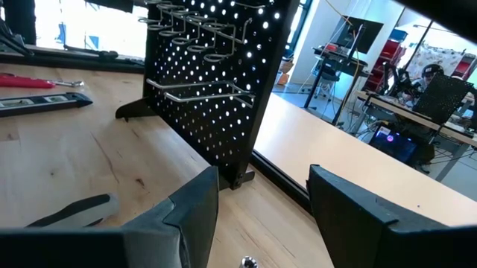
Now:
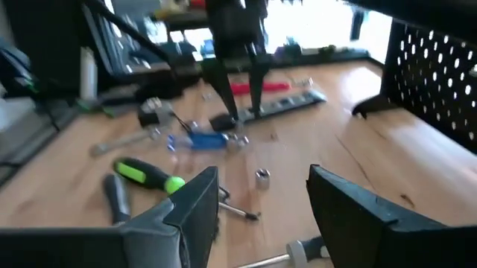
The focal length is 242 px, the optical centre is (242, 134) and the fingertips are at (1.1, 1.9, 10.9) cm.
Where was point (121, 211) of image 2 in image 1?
out of view
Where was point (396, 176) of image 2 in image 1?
[139, 166]
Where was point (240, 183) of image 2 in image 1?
out of view
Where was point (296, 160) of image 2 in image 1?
[38, 158]
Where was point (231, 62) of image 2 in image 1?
out of view
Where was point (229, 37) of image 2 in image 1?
out of view
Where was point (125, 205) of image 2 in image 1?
out of view
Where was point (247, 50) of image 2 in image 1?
out of view
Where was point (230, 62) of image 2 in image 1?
out of view
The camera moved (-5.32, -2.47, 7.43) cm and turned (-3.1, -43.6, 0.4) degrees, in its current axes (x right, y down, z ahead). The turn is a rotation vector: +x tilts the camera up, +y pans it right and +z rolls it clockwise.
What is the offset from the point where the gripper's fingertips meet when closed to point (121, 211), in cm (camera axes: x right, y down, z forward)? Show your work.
Same point in image 1: out of view, so can't triangulate
Depth by eye: about 26.0 cm
Right of the camera = (x - centre x) * depth / focal length = (121 - 242) * 26.0 / 242 = -13.0 cm
Down from the camera = (y - centre y) * depth / focal length = (211 - 134) * 26.0 / 242 = 8.3 cm
Offset = (right, down, depth) - fingertips = (-13.0, 8.3, 26.0) - (1.1, 1.9, 10.9) = (-14.1, 6.4, 15.1) cm
Between the fingers? no
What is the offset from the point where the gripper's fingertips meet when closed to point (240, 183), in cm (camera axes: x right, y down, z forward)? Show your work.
Same point in image 1: out of view, so can't triangulate
Depth by eye: about 30.7 cm
Right of the camera = (x - centre x) * depth / focal length = (240 - 242) * 30.7 / 242 = -0.3 cm
Down from the camera = (y - centre y) * depth / focal length = (183 - 134) * 30.7 / 242 = 6.2 cm
Offset = (right, down, depth) - fingertips = (-0.3, 6.2, 30.7) - (1.1, 1.9, 10.9) = (-1.4, 4.3, 19.8) cm
Between the fingers? no
